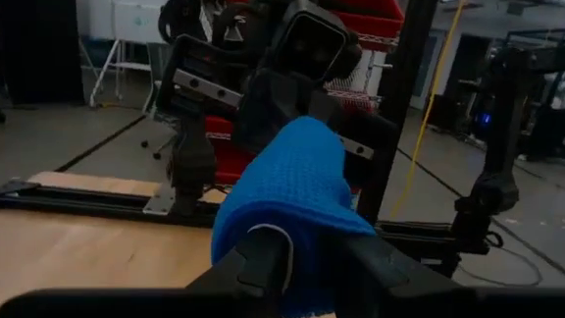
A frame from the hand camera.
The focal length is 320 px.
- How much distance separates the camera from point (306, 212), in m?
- Its depth is about 0.085 m.
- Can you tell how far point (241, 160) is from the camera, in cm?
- 196.5 cm from the camera.
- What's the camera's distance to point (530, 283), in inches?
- I'd say 76.5 in.
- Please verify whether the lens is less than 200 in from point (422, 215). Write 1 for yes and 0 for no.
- 1
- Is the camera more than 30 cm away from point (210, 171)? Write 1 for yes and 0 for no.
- 1
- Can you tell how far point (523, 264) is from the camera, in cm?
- It's roughly 214.5 cm from the lens.
